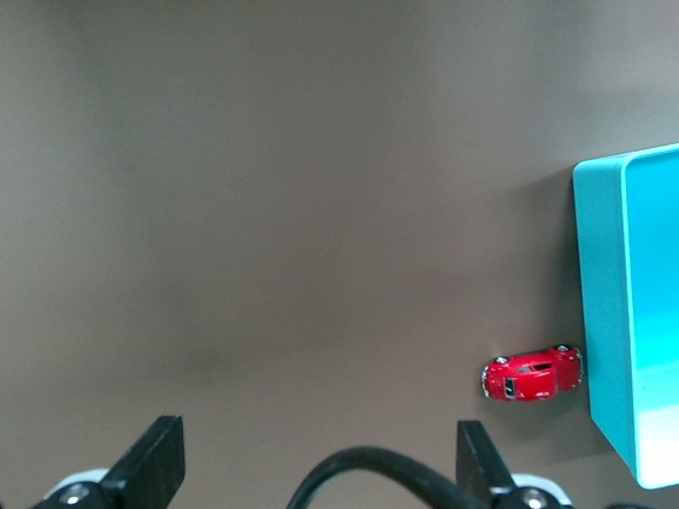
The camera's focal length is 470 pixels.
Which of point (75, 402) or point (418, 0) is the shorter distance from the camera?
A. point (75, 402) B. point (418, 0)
B.
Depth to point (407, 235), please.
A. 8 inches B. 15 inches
B.
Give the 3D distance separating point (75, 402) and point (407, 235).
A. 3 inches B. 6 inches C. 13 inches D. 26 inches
C.
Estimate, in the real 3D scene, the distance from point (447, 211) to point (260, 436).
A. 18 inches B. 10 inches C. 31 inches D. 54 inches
B.
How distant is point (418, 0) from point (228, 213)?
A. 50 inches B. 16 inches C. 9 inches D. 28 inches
C.
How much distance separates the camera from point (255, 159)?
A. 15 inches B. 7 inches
A.
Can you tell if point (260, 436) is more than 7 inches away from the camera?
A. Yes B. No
A.
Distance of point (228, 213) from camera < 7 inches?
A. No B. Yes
A.
